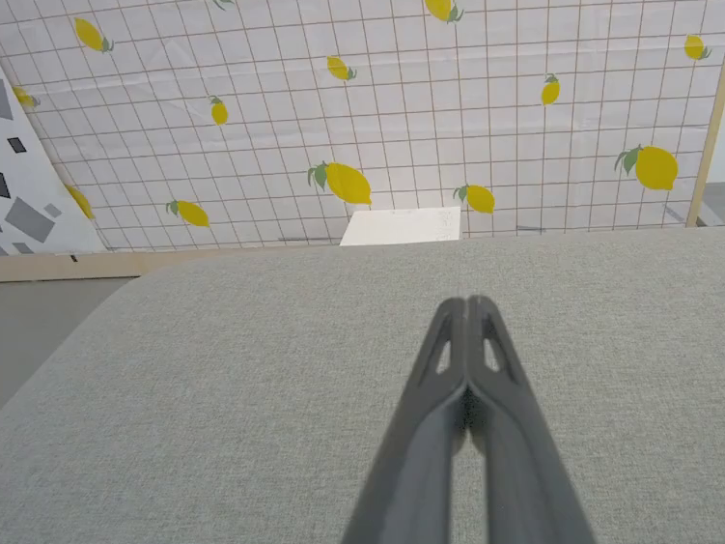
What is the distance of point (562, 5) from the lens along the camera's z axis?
2.245ft

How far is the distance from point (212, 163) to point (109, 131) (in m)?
0.19

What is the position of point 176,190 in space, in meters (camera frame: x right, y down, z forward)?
(-0.366, -0.163, 1.016)

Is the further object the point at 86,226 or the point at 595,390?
the point at 86,226

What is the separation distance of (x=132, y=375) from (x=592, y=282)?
13.23 inches

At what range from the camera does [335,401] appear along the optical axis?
0.28 m

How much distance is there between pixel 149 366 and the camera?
35.8cm

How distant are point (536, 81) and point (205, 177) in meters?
0.65

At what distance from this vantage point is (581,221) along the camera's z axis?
0.88 m

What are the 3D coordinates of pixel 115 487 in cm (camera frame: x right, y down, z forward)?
(-13.2, 11.6, 27.3)

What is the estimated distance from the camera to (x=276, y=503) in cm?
24.0

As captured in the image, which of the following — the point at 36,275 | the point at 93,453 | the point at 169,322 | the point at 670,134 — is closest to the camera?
the point at 93,453

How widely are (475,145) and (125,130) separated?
2.122ft

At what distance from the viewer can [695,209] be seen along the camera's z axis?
81.7cm

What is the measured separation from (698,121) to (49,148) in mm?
1208

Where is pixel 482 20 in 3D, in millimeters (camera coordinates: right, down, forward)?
(187, -399, 723)

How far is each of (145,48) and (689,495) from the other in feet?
3.16

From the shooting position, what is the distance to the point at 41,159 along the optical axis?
101.7cm

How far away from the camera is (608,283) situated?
1.063 ft

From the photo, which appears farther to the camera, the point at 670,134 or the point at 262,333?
the point at 670,134

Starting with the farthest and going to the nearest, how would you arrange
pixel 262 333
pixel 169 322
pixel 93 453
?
pixel 169 322 → pixel 262 333 → pixel 93 453

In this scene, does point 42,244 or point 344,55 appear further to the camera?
point 42,244

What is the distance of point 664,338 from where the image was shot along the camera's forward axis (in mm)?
268
